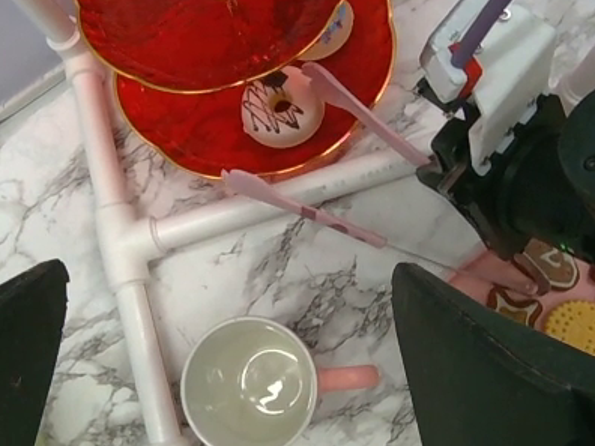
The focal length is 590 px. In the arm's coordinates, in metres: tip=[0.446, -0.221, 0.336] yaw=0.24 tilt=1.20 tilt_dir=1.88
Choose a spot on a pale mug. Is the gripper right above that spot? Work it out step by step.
Pale mug: at (251, 388)
Going straight down, the gripper lands at: (305, 346)
Offset right in the image ≈ -0.051 m
Offset up in the image ≈ -0.022 m
Image right, in the arm's axes = (cos(yaw), sin(yaw)) = (cos(0.24), sin(0.24)) = (0.971, 0.238)
Image up, in the arm's axes = (-sin(yaw), cos(yaw)) = (-0.238, 0.971)
Move = offset right · image right + offset up · image up = -0.051 · (0.971, 0.238) + (-0.022) · (-0.238, 0.971) = (-0.044, -0.034) m
Target = tip + move = (0.446, -0.221) + (-0.044, -0.034) = (0.402, -0.255) m
Distance to move = √((-0.044)² + (-0.034)²) = 0.056 m
Lined up (within 0.02 m)? 0.056 ≥ 0.02, so no
